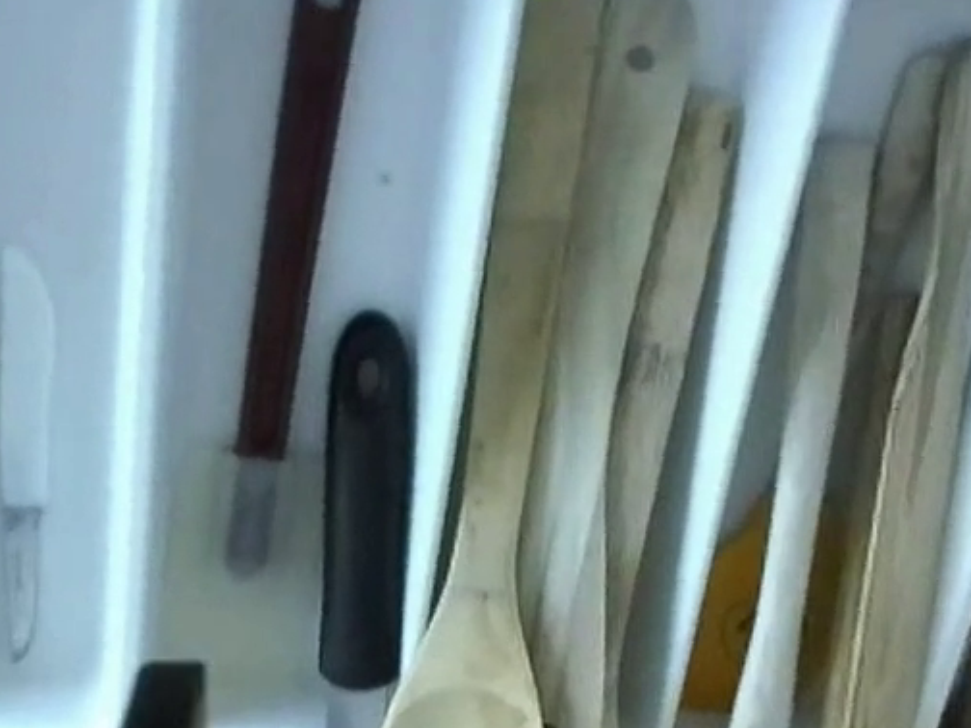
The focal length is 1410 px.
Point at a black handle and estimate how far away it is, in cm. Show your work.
Pixel: (370, 359)
Edge pixels: (361, 690), (373, 313)
Size in pixels = sqrt((373 - 361)^2 + (690 - 313)^2) = 377 px
Physical size ≈ 12.6 cm
Distance = focal length * physical size / size in pixels = 1410 * 12.6 / 377 = 47.1 cm
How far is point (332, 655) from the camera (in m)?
0.477
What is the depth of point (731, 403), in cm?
44.5
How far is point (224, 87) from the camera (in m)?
0.427
